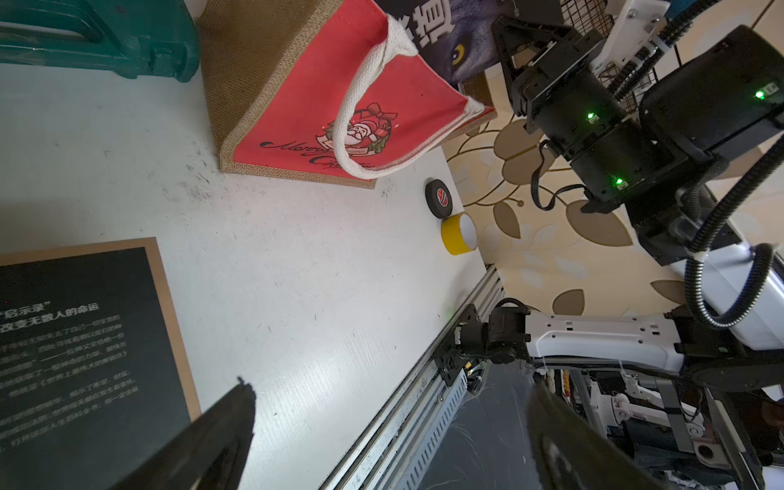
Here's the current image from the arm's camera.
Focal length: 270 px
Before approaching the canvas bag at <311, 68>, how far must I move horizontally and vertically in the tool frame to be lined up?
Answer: 6.5 cm to the left / 10.7 cm up
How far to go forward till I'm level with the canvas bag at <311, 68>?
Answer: approx. 19.7 cm
